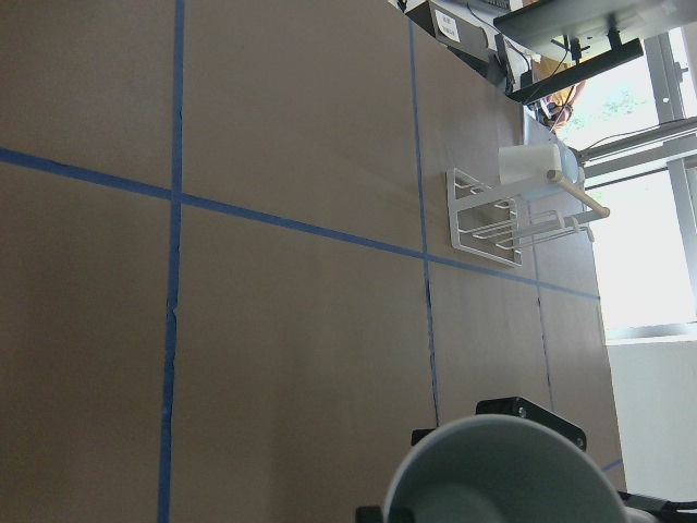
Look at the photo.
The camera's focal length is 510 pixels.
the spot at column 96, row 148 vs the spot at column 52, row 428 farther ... The spot at column 96, row 148
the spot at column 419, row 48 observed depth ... 83 cm
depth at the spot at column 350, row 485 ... 55 cm
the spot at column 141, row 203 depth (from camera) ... 43 cm
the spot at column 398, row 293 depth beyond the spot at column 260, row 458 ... 20 cm
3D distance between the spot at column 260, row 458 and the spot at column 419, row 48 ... 67 cm
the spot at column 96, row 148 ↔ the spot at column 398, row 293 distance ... 40 cm
